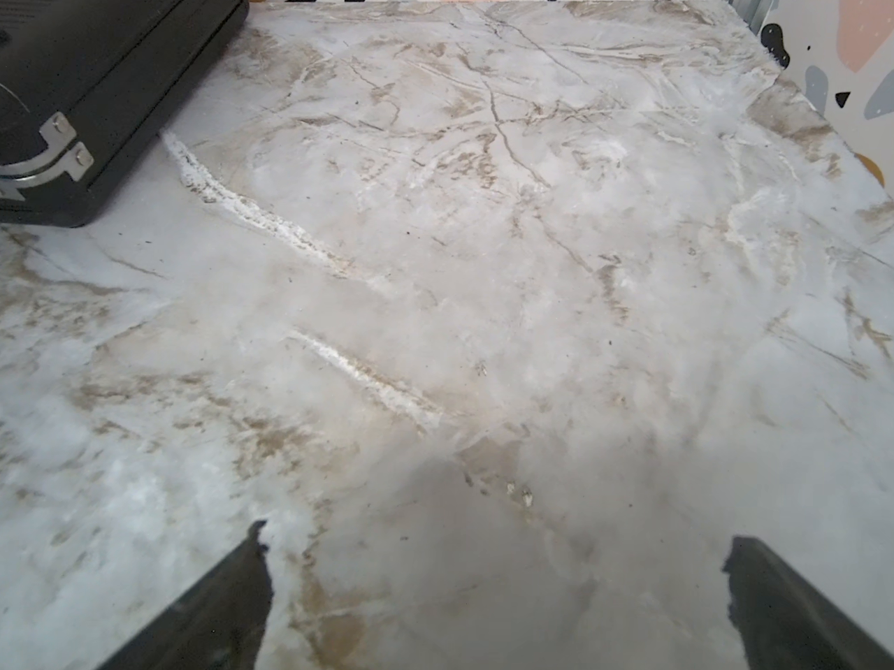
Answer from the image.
Looking down the gripper's axis, the fingertips are behind the black briefcase by 6 in.
The arm's lateral step to align the jaws with the black briefcase is 7 in left.
Going by the hand-eye camera, the hand must shift toward the black briefcase up.
